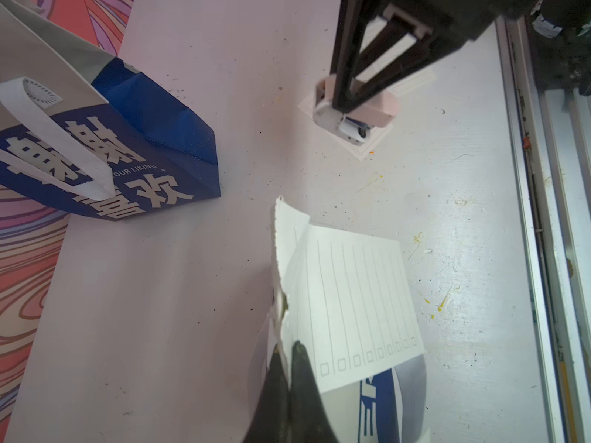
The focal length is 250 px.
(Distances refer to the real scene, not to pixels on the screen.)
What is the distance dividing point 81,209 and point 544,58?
670 mm

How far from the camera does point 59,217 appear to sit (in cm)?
44.3

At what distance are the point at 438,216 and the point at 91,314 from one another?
0.54 metres

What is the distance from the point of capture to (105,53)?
210 millimetres

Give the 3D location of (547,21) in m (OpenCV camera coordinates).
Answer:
(0.332, -0.248, 0.336)

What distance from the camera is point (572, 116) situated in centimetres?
32.7

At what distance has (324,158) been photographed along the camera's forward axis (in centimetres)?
37.4

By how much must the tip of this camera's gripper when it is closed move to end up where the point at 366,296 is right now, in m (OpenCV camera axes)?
(0.044, -0.009, 0.050)

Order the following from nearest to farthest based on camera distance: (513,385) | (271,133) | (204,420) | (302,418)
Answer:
(302,418), (513,385), (204,420), (271,133)

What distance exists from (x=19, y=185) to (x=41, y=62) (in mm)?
190

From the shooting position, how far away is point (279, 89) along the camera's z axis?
41.9 centimetres

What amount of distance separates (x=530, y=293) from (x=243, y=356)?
349 mm

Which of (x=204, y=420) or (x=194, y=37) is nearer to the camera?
(x=204, y=420)

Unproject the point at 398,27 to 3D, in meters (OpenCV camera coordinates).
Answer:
(0.063, -0.112, 0.153)

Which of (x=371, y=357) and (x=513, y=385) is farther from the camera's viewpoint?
(x=513, y=385)

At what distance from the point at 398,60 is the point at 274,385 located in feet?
0.59

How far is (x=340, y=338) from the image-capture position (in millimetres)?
123

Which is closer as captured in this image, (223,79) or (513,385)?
(513,385)

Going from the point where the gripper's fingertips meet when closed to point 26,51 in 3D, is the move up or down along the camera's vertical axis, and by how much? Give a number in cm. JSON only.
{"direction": "up", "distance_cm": 16.0}

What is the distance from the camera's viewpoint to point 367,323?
14.0 cm

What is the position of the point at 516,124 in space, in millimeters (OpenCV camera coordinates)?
(292, -121, 338)

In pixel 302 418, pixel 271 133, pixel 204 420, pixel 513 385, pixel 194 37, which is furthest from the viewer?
pixel 194 37

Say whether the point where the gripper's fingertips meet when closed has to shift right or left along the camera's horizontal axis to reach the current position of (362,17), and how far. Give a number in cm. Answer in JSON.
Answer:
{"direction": "right", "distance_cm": 4.3}

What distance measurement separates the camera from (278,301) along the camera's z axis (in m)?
0.08

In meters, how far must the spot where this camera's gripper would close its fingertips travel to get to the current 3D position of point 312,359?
0.02

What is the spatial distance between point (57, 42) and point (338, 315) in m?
0.26

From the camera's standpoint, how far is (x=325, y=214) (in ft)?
1.16
